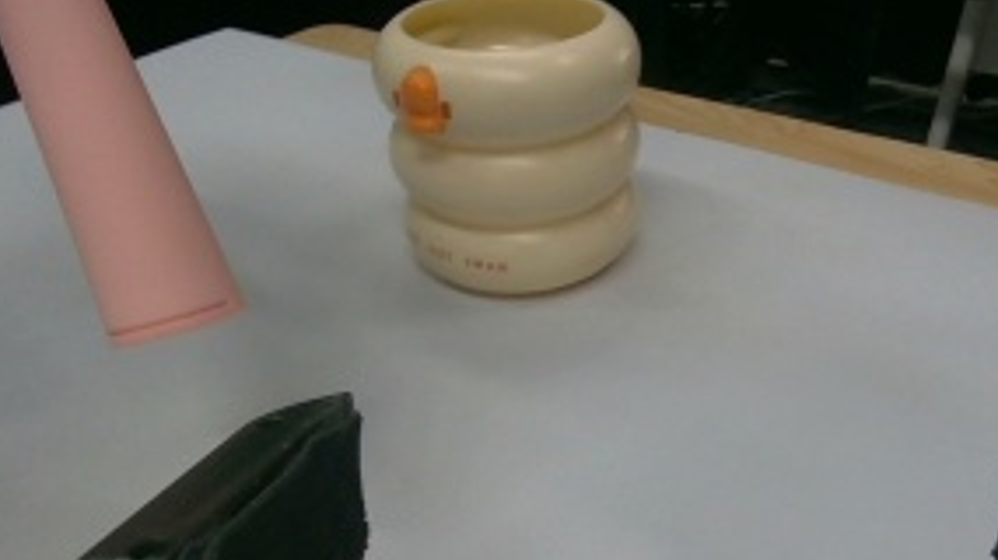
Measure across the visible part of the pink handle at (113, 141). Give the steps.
Physical size ≈ 2.5 cm
Opposite edges: (46, 167), (157, 125)
Apparent size = sqrt((157 - 46)^2 + (167 - 125)^2) = 119 px
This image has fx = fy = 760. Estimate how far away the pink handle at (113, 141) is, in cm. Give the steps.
Depth = focal length * physical size / apparent size = 760 * 2.5 / 119 = 16.0 cm
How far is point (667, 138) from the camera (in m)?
0.43
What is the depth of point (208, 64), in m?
0.53
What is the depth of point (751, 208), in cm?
37.3
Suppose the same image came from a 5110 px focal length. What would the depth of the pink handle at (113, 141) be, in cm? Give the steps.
Depth = focal length * physical size / apparent size = 5110 * 2.5 / 119 = 107.4 cm
